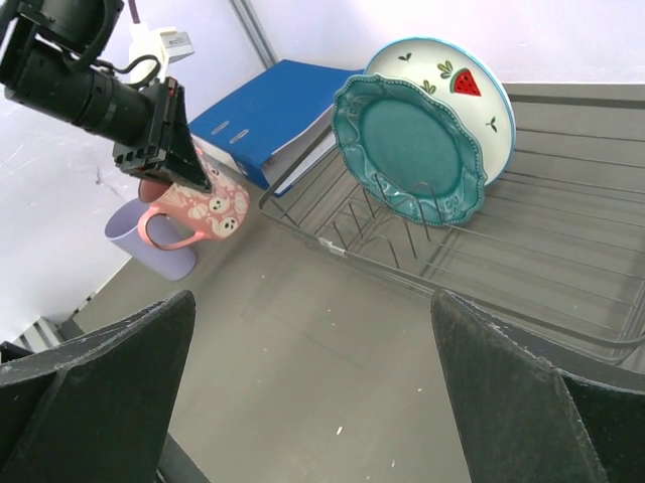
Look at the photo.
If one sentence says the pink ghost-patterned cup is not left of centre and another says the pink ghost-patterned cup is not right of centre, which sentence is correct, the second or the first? the second
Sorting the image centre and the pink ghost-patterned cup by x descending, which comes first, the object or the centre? the centre
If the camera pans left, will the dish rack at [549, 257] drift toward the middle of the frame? no
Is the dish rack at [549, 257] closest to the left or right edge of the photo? right
